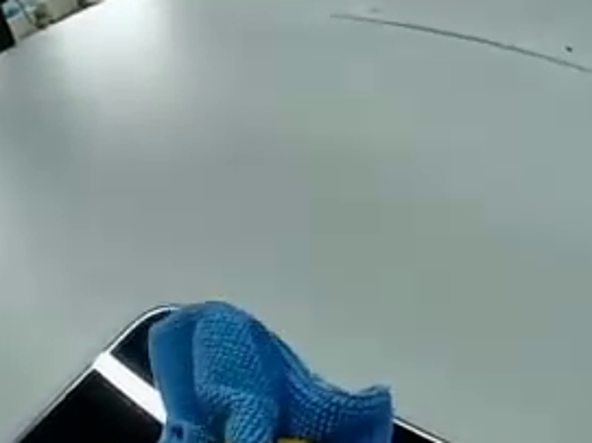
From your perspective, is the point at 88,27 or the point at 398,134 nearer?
the point at 398,134

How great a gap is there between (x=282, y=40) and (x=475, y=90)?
0.18 m

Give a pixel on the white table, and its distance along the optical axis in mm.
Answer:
(424, 169), 228 mm

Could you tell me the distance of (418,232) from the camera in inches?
7.66

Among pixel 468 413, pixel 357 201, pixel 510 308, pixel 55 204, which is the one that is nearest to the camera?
pixel 468 413

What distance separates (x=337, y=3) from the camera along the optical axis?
47.2cm

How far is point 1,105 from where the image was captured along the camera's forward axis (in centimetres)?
37.8

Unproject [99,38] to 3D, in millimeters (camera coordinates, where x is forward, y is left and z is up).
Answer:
(489, 230, 225)

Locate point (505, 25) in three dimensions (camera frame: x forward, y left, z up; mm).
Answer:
(397, -213, 194)

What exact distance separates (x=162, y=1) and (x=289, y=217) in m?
0.53

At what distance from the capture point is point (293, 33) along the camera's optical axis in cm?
40.0

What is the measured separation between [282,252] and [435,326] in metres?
0.07

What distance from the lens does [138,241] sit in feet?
0.68

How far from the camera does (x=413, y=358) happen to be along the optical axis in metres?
0.15

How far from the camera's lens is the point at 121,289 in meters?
0.18

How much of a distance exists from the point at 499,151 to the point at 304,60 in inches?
6.95

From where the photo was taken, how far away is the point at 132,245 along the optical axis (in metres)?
0.20

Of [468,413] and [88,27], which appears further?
[88,27]
